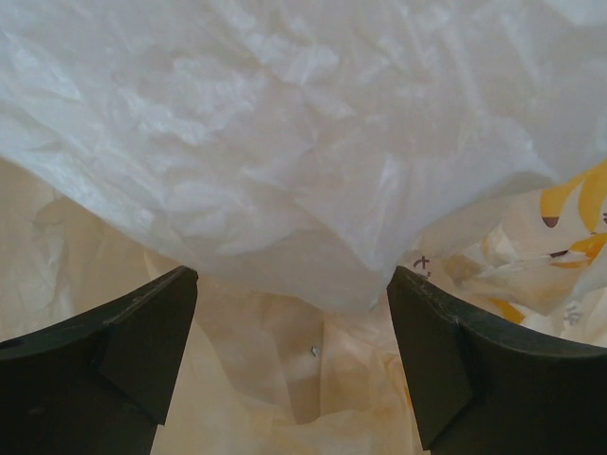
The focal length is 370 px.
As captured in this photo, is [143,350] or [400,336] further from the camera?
[400,336]

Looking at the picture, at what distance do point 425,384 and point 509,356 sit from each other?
0.164ft

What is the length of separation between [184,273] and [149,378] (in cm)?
4.2

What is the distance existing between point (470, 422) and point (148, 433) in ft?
0.29

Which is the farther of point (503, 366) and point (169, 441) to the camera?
point (169, 441)

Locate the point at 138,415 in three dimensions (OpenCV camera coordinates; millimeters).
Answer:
(-46, 50, 100)

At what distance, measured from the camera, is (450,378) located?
0.09 m

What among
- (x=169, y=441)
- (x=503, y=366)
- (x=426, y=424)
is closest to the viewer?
(x=503, y=366)

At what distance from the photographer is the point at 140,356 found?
0.10 m

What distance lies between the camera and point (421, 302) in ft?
0.36

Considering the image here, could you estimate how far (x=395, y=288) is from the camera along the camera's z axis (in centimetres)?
14.5

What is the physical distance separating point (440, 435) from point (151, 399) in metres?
0.08

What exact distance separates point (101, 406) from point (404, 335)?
0.304ft

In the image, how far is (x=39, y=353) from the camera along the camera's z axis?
6.6 cm

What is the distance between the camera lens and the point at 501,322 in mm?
88

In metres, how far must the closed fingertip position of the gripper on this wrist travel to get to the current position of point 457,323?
0.07

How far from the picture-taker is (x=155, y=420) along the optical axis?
0.11 m

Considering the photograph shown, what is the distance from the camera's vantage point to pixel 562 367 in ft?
0.16

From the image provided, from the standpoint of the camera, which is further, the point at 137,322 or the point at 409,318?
the point at 409,318

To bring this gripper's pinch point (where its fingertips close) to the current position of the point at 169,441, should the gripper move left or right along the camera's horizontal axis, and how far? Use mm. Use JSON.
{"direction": "left", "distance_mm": 65}

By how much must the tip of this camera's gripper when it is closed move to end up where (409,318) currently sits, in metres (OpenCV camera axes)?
(0.040, 0.012, -0.026)

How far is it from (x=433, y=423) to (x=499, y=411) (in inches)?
1.54

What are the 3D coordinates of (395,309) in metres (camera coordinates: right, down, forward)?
(0.034, 0.029, 0.142)

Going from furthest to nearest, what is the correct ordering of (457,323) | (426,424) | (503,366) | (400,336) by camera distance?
(400,336)
(426,424)
(457,323)
(503,366)

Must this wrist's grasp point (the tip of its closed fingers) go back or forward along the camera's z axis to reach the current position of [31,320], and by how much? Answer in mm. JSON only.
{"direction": "forward", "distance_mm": 44}

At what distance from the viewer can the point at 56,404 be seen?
0.07m

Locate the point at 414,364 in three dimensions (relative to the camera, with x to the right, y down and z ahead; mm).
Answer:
(35, 42, 118)
